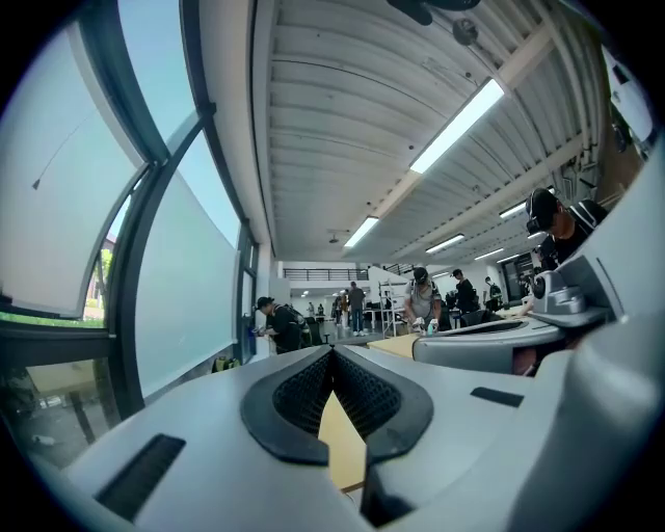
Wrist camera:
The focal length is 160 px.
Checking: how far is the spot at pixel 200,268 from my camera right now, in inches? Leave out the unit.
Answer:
42.6
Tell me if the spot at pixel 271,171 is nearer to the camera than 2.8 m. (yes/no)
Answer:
Yes
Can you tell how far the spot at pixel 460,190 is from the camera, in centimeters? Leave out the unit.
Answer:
202.2
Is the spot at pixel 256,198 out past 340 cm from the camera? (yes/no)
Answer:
No
